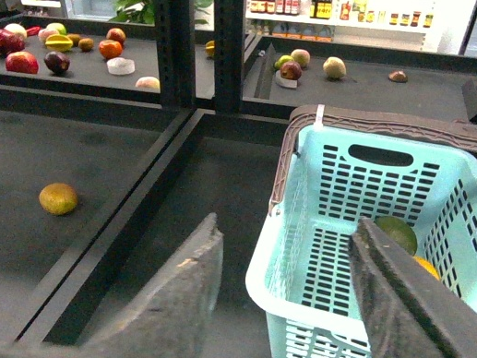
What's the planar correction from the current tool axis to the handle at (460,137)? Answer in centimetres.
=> 21.4 centimeters to the right / 11.8 centimeters down
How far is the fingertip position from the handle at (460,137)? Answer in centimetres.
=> 36.7 centimeters
